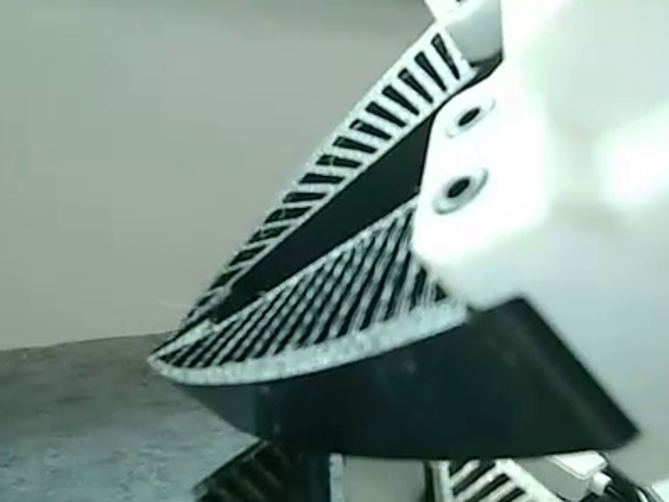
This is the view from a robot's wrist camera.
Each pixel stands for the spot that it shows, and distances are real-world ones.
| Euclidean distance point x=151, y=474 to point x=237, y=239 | 17.1 cm. |
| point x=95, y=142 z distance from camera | 44.8 cm. |
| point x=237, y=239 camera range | 50.4 cm. |
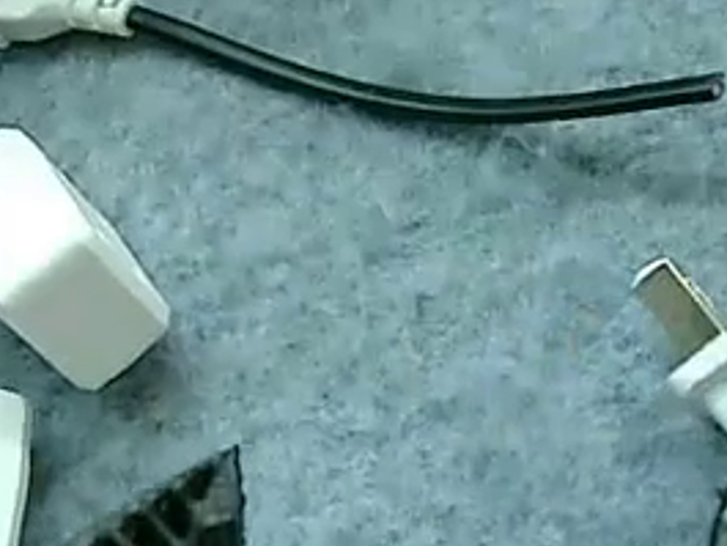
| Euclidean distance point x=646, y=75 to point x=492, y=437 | 6.8 cm. |
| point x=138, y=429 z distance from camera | 21.6 cm. |
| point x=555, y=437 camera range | 19.0 cm. |
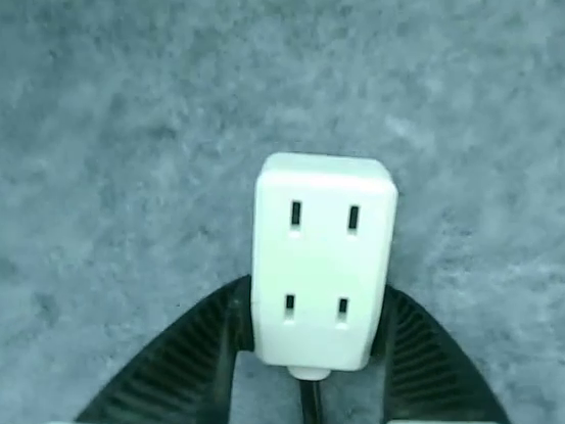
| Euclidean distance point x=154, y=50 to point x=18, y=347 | 10.0 cm. |
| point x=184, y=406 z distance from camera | 8.7 cm. |
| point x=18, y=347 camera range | 14.6 cm. |
